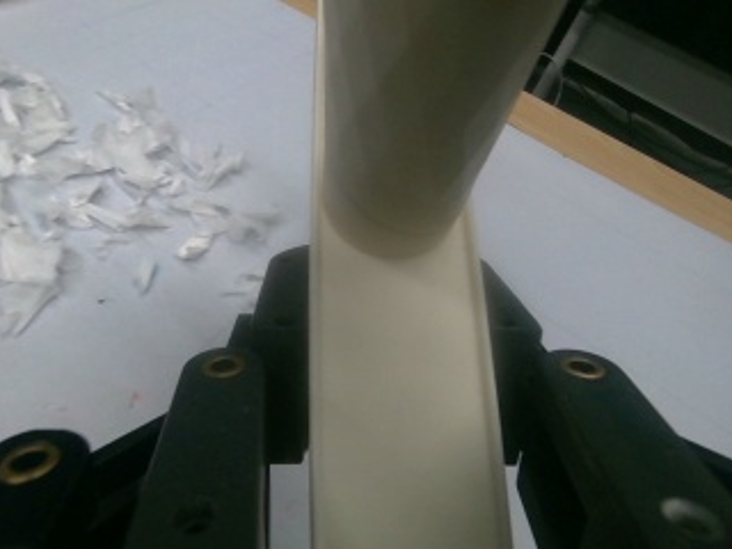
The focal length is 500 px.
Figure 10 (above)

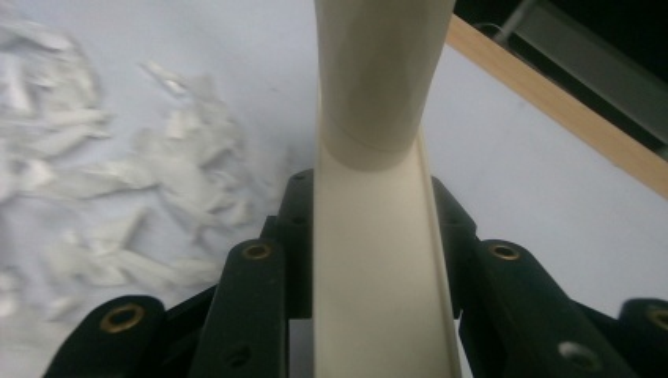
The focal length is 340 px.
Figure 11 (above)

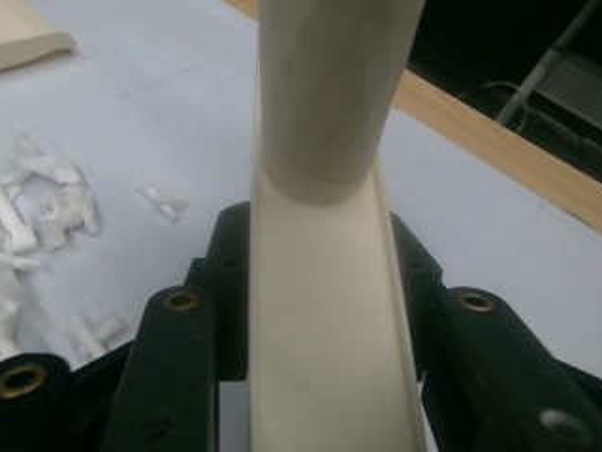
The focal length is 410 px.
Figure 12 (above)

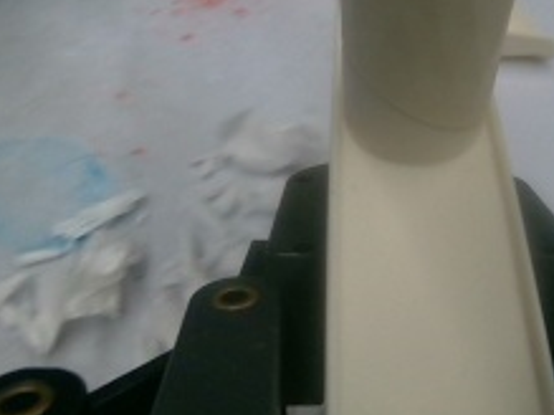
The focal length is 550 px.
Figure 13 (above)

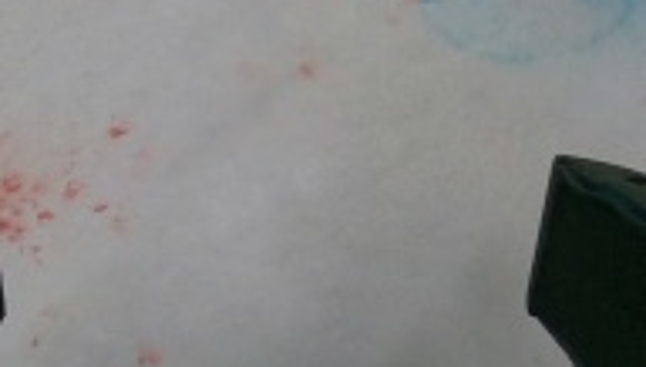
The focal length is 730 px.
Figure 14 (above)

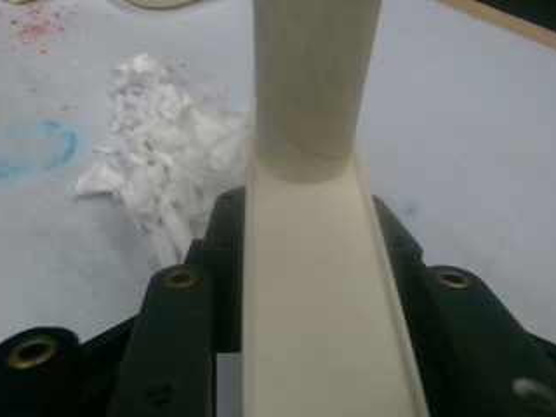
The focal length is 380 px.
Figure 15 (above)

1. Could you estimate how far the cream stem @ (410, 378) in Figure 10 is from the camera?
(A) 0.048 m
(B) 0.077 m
(B)
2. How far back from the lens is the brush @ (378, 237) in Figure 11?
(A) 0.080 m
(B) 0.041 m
(A)
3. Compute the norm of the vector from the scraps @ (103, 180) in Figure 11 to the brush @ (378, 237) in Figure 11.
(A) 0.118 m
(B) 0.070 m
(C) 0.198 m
(A)
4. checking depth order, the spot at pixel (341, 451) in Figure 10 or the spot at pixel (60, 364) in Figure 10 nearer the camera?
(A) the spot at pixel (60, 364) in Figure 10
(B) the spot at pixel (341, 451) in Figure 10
(B)
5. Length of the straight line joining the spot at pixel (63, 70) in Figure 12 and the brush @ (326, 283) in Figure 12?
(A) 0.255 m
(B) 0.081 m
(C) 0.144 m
(A)
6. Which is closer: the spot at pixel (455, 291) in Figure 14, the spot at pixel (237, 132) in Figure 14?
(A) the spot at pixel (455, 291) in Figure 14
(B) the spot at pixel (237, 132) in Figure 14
(A)
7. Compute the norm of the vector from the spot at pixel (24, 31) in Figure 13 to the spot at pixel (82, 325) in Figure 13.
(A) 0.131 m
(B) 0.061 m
(A)
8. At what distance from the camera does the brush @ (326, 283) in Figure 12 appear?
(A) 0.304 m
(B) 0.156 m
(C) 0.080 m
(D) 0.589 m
(C)
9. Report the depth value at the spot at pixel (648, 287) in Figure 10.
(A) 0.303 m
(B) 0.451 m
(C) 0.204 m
(A)
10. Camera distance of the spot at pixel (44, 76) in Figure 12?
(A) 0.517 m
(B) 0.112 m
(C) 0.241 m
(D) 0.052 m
(C)
